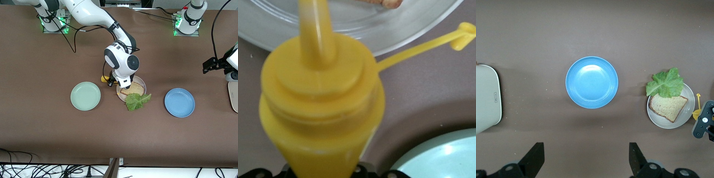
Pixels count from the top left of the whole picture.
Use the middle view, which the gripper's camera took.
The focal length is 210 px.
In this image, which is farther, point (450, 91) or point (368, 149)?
point (368, 149)

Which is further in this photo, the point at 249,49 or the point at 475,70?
the point at 475,70

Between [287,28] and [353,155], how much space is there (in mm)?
98

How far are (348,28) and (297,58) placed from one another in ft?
0.20

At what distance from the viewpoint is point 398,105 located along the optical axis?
0.677 feet

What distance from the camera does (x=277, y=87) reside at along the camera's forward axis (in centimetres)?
10.2

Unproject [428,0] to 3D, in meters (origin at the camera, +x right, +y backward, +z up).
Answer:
(0.047, -0.137, 0.057)

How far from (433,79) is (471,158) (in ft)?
0.40

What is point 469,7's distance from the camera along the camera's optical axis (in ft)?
0.52

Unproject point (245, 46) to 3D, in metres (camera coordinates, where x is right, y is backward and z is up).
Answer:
(-0.091, -0.167, 0.034)

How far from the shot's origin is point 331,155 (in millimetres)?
127

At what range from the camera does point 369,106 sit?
101mm

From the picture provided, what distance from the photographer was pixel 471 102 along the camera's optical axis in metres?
0.21

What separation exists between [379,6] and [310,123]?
0.09 metres

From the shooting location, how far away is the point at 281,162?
0.823 ft

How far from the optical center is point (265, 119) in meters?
0.12

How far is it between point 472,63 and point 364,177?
0.452ft

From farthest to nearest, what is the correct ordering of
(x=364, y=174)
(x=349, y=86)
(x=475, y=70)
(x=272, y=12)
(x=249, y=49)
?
(x=475, y=70) → (x=249, y=49) → (x=272, y=12) → (x=364, y=174) → (x=349, y=86)

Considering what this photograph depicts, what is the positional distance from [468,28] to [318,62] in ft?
0.42

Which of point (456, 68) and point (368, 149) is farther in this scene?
point (368, 149)

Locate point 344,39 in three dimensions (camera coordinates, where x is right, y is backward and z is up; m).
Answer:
(-0.007, -0.116, 0.028)

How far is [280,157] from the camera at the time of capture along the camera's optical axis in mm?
246

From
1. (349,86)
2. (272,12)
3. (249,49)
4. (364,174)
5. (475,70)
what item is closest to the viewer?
(349,86)
